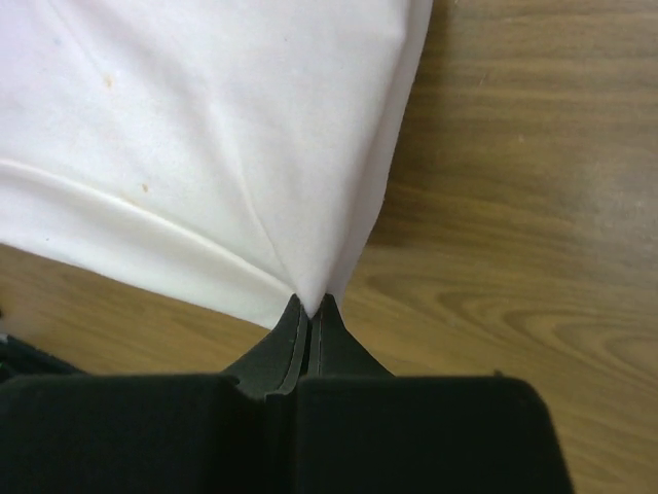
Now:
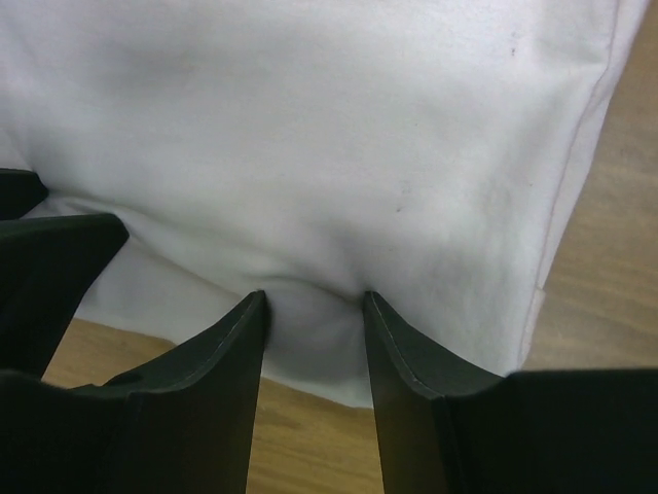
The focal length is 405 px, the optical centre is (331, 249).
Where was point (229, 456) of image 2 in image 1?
on the gripper
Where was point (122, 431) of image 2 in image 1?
on the gripper
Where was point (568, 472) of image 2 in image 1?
on the gripper
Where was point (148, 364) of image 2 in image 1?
on the gripper
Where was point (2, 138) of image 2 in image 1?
out of view
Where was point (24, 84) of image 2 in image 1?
out of view
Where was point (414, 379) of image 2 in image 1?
on the gripper
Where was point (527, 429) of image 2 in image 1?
on the gripper
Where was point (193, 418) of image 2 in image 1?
on the gripper
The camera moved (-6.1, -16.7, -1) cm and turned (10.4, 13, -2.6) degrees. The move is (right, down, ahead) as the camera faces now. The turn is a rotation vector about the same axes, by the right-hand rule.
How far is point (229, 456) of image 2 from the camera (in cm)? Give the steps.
Same point in image 1: it moves with the camera, so can't triangulate
Depth by eye ~ 9.4 cm
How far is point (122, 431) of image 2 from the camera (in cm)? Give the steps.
Same point in image 1: it moves with the camera, so can't triangulate
Depth by eye ~ 5.0 cm
